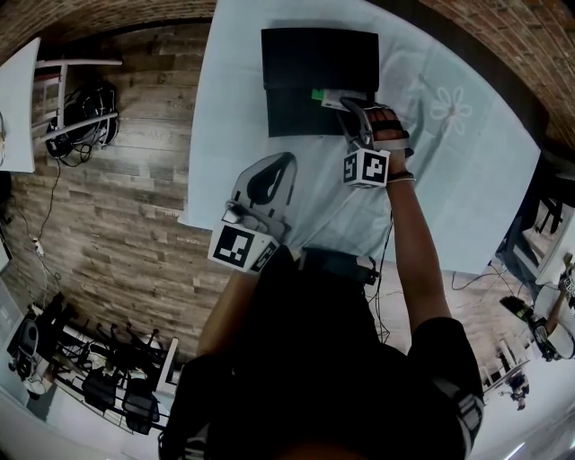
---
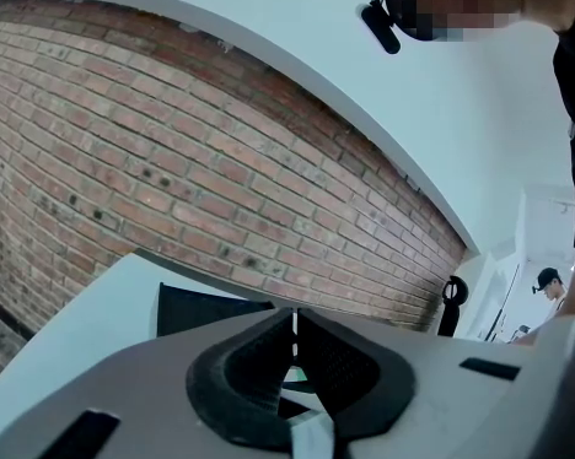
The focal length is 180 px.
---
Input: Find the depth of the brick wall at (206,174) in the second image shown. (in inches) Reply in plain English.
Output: The brick wall at (206,174) in the second image shown lies at roughly 19.5 inches from the camera.
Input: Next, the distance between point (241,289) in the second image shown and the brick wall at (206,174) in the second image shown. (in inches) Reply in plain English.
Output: Going straight from point (241,289) in the second image shown to the brick wall at (206,174) in the second image shown covers 14.5 inches.
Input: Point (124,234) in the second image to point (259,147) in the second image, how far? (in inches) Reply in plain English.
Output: The direct distance between point (124,234) in the second image and point (259,147) in the second image works out to 19.0 inches.
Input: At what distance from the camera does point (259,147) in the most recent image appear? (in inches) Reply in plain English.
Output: Point (259,147) in the most recent image lies at roughly 20.6 inches from the camera.
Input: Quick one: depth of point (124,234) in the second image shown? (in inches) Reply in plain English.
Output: The depth of point (124,234) in the second image shown is 17.6 inches.
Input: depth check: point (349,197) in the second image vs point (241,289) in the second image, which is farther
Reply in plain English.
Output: As for point (349,197) in the second image and point (241,289) in the second image, the farther away is point (349,197) in the second image.
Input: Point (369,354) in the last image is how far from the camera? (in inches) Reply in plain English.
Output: Along the camera's viewing axis, point (369,354) in the last image is 1.8 inches out.
